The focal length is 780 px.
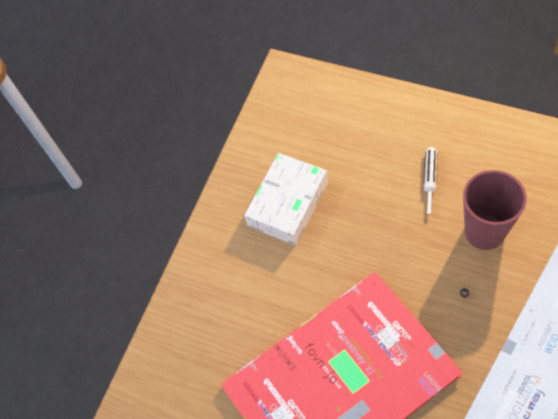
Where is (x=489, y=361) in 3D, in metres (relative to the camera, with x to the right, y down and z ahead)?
(0.225, 0.163, 0.840)

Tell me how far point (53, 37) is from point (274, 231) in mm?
1410

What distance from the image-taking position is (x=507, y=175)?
84.0 centimetres

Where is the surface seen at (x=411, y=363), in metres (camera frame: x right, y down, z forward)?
(0.142, 0.164, 0.837)

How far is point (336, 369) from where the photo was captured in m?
0.844

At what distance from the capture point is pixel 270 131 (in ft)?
3.292

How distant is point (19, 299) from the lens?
69.19 inches

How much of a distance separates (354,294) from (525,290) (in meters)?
0.189

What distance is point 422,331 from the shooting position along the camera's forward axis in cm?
85.2

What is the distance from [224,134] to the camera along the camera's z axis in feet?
6.211

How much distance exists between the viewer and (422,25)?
6.465 feet

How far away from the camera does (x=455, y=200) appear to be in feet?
3.050

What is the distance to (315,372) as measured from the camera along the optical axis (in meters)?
0.845

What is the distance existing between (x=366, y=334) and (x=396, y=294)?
6.3 centimetres

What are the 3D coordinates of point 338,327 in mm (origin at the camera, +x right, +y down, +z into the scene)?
(66, 130, 864)

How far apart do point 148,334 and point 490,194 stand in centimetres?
41.9

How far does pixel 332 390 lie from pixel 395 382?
0.219 ft
